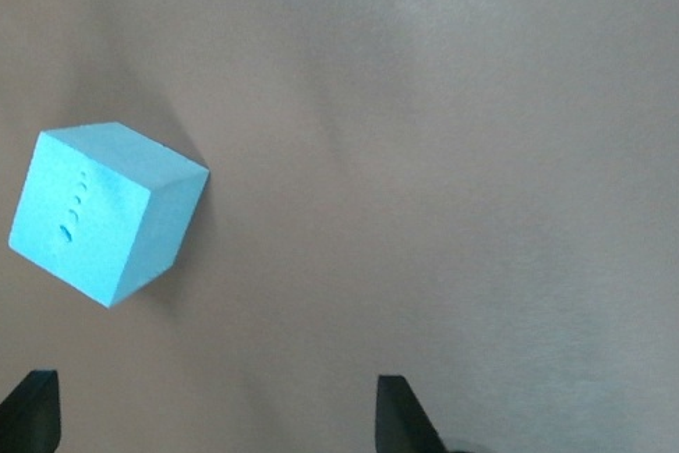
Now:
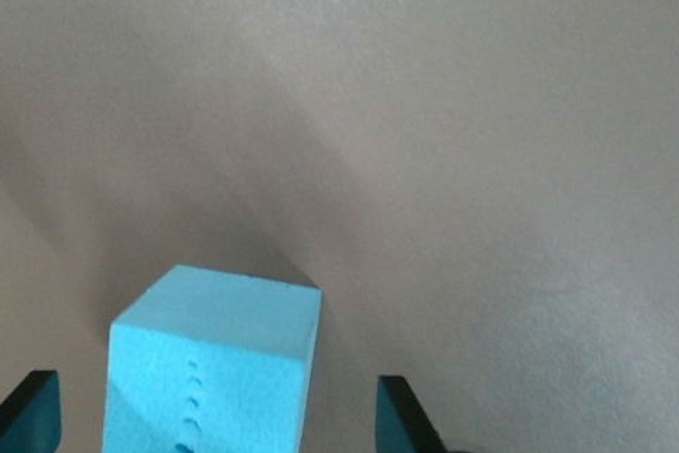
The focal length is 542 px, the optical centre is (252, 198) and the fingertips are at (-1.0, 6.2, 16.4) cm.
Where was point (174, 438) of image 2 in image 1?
[60, 220]
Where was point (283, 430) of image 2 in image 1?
[127, 231]
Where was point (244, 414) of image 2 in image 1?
[107, 215]
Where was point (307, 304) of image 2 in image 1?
[188, 172]
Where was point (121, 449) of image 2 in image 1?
[26, 218]
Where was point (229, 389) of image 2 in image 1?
[101, 196]
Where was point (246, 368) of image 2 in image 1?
[114, 185]
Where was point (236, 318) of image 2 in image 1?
[128, 158]
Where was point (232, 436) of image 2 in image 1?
[96, 228]
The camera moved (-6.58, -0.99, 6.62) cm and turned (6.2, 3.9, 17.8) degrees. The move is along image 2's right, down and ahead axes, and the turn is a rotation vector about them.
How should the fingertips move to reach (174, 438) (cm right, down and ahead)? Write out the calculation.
Same point in image 1: (60, 220)
Lens distortion: small
Without the rotation = (60, 220) rotated by (-6.2, -3.9, -17.8) degrees = (40, 346)
Disparity in x = 40 - 174 = -134 px
Pixels from centre = 40 - 252 = -212 px
Depth = (focal length * move right - pixels from centre * move ahead) / disparity = (542 * (-6.58) - (-212) * 6.62) / (-134) = (-3566.36 - (-1403.44)) / (-134) = -2162.92 / (-134) = 16.1 cm
Right of the camera = (x - centre x) * depth / focal length = (174 - 252) * 16.1 / 542 = -2.3 cm
Down from the camera = (y - centre y) * depth / focal length = (438 - 198) * 16.1 / 542 = 7.1 cm
From the fingertips = (right, down, depth) - fingertips = (-2.3, 7.1, 16.1) - (-1.0, 6.2, 16.4) = (-1.3, 0.9, -0.3) cm
If I closed now, would that point be between the fingertips? yes
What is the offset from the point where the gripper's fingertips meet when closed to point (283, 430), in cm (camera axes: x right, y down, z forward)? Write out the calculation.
Same point in image 1: (127, 231)
Lens distortion: small
Without the rotation = (127, 231) rotated by (-6.2, -3.9, -17.8) degrees = (112, 335)
Disparity in x = 112 - 283 = -171 px
Pixels from centre = 112 - 252 = -140 px
Depth = (focal length * move right - pixels from centre * move ahead) / disparity = (542 * (-6.58) - (-140) * 6.62) / (-171) = (-3566.36 - (-926.8)) / (-171) = -2639.56 / (-171) = 15.4 cm
Right of the camera = (x - centre x) * depth / focal length = (283 - 252) * 15.4 / 542 = 0.9 cm
Down from the camera = (y - centre y) * depth / focal length = (430 - 198) * 15.4 / 542 = 6.6 cm
From the fingertips = (right, down, depth) - fingertips = (0.9, 6.6, 15.4) - (-1.0, 6.2, 16.4) = (1.9, 0.4, -1.0) cm
If I closed now, would that point be between the fingertips? yes
